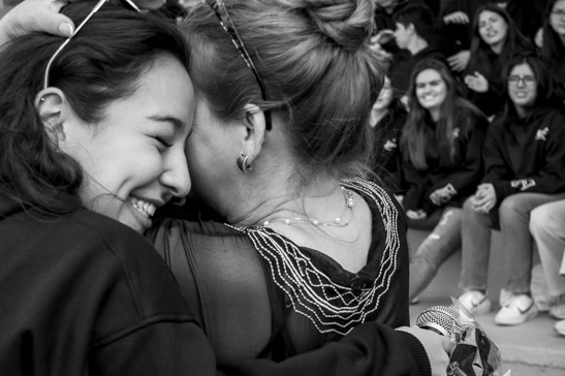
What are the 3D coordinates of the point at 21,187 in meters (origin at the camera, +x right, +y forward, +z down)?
(-0.40, 1.27, 0.00)

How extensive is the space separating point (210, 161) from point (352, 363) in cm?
50

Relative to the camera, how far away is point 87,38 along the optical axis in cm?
148

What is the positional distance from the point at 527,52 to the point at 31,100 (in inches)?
204

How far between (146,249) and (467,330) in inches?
31.9

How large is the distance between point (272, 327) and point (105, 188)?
39 centimetres

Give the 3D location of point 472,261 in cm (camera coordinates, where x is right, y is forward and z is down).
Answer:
(119, 535, 46)

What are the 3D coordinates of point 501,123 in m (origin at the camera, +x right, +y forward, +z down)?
(1.46, 5.69, -0.43)

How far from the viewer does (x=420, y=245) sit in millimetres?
5699

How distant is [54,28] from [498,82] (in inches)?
204

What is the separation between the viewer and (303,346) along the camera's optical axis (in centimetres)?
154

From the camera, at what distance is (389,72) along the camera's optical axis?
20.7 feet

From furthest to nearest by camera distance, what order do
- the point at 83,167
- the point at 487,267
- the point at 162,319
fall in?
1. the point at 487,267
2. the point at 83,167
3. the point at 162,319

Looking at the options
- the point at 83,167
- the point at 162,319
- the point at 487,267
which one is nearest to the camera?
the point at 162,319

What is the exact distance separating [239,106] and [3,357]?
0.72 meters

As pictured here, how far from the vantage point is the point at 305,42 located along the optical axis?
160 centimetres

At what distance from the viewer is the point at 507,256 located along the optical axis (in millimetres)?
5151

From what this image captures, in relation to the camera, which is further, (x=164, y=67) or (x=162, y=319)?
(x=164, y=67)

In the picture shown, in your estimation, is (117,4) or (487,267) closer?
(117,4)

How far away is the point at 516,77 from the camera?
5644 millimetres

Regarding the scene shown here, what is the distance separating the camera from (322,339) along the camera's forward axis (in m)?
1.56

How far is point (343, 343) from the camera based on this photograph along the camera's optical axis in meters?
1.49
